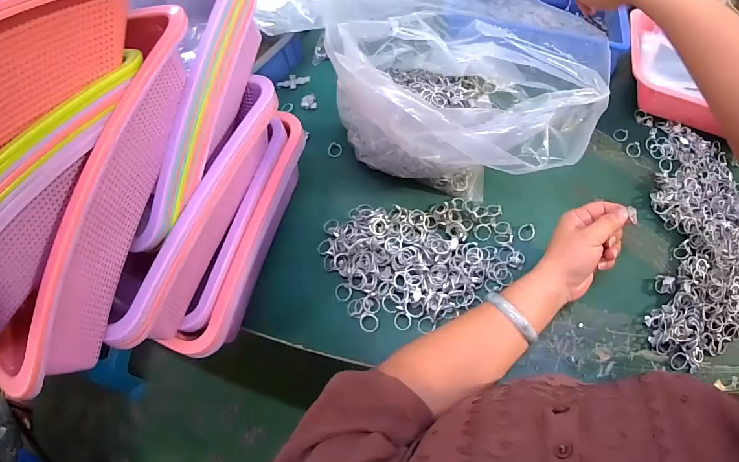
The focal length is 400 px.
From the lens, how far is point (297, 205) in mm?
507

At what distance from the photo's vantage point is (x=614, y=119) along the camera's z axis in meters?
0.47

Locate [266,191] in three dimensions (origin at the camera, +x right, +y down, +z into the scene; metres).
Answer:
(-0.109, -0.040, 0.411)

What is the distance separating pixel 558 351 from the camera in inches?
14.66

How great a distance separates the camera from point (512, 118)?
0.33m

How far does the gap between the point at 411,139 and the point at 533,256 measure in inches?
7.87

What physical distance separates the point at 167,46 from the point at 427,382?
33.1cm

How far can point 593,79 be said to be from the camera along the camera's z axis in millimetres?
330

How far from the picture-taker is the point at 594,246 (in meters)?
0.32

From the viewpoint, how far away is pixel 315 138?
55.9 cm

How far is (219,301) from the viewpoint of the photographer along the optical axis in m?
0.36

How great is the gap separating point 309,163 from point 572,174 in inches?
13.90

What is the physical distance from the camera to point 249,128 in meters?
0.34

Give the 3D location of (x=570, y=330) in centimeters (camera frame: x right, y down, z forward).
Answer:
(21.0, 11.4, 37.9)

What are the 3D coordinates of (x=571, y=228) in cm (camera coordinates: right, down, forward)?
(19.0, 0.2, 34.2)
